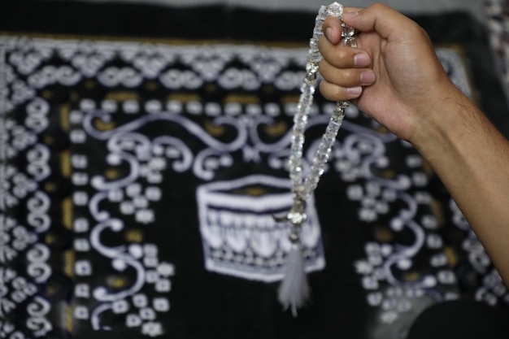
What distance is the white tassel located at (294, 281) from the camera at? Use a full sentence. The picture puts the white tassel located at (294, 281) at a depth of 104.7 cm.
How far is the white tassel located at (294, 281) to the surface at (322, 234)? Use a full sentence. The distance separating the white tassel located at (294, 281) and the surface at (322, 234) is roughly 9.7 cm.
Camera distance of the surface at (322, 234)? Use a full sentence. Seen from the camera, the surface at (322, 234) lies at a depth of 113.5 cm.
